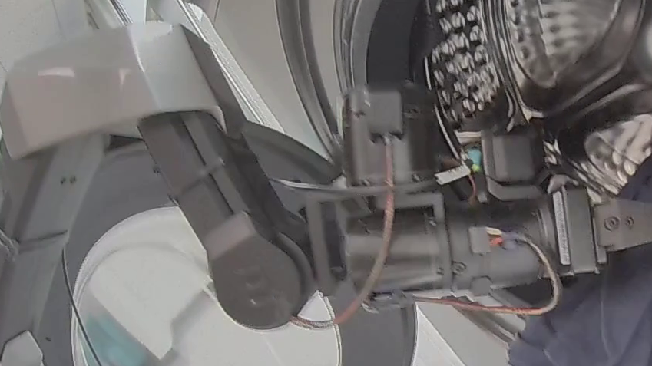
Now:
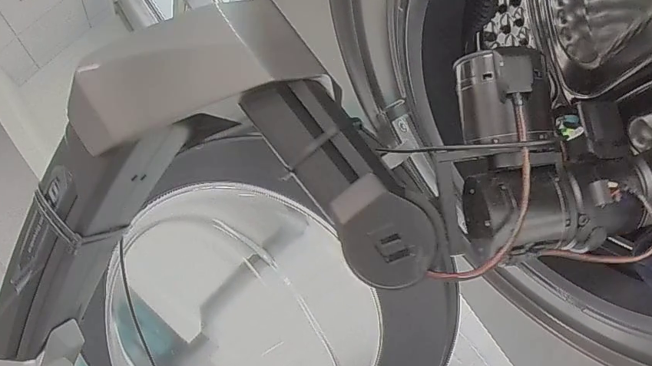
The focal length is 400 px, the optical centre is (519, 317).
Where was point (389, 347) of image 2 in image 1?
[348, 365]
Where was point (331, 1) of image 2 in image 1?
[283, 29]
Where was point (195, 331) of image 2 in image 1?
[166, 347]
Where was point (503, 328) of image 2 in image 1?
[463, 344]
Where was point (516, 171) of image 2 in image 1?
moved
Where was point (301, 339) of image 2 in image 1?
[260, 359]
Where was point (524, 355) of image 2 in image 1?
out of view
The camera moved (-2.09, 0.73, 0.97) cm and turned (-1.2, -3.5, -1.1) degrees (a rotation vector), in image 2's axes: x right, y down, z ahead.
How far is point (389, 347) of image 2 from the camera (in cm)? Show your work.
In image 1: (348, 365)
Lens distortion: too large to triangulate
Estimated depth ≈ 40.3 cm
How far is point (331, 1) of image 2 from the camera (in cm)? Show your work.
In image 1: (283, 29)
Lens distortion: too large to triangulate
Estimated depth ≈ 23.4 cm
